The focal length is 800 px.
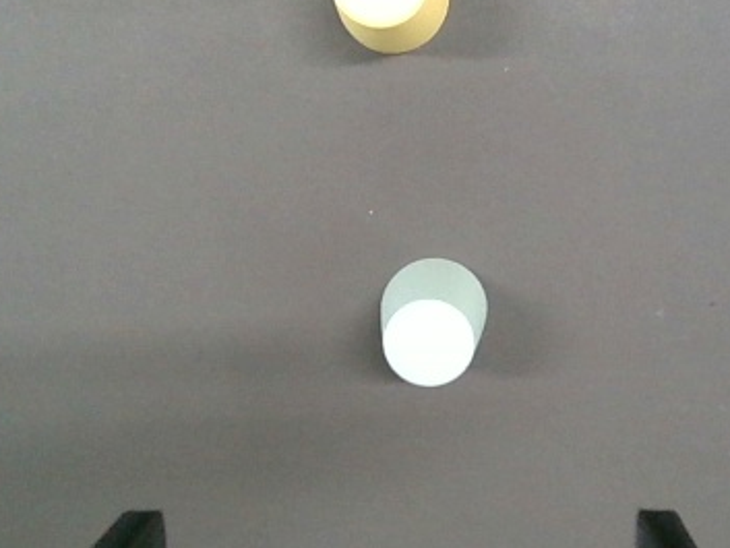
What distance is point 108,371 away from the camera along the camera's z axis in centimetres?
61.7

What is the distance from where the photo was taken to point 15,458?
2.105ft

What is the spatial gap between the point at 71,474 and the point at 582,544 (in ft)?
1.298

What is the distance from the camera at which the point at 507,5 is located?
52.6cm

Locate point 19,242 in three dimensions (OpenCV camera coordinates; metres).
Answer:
(-0.249, -0.023, 0.604)

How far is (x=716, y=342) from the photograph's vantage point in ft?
1.826

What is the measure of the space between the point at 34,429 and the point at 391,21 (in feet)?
1.355

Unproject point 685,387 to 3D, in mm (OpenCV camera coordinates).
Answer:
(234, 83, 566)

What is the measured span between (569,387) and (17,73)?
45.1 cm

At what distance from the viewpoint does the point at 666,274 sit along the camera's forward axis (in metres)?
0.551

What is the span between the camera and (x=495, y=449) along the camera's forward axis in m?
0.594

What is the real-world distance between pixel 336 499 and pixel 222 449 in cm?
9.4

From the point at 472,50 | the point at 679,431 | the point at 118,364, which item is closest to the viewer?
the point at 472,50

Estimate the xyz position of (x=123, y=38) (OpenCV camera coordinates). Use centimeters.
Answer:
(-16.5, -16.3, 56.3)

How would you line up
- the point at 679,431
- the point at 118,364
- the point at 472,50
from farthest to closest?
the point at 118,364 > the point at 679,431 > the point at 472,50

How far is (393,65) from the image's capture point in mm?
544

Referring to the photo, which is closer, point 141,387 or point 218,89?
point 218,89

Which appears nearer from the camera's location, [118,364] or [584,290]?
[584,290]

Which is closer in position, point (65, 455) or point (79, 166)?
point (79, 166)

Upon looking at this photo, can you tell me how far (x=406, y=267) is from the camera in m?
0.567

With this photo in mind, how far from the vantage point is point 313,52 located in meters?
0.549

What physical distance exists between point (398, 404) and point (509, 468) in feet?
0.319

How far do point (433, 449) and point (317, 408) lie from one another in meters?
0.092
